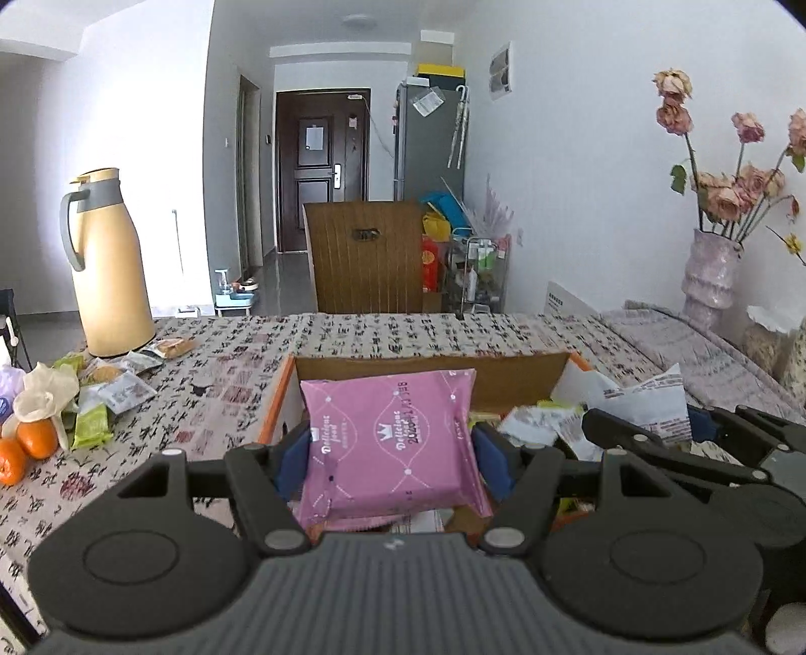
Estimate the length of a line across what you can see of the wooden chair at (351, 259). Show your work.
Physical size ≈ 37.2 cm
Endpoints: (309, 262), (421, 255)
Size in the image = √((421 − 309)² + (262 − 255)²) = 112 px
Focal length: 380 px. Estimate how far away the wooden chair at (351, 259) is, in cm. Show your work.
Depth = focal length × physical size ÷ size in the image = 380 × 37.2 ÷ 112 = 126.2 cm
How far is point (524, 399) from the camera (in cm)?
43.8
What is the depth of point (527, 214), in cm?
179.0
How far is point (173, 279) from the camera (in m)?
2.50
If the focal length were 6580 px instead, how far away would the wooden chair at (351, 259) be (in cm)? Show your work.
Depth = focal length × physical size ÷ size in the image = 6580 × 37.2 ÷ 112 = 2185.5 cm
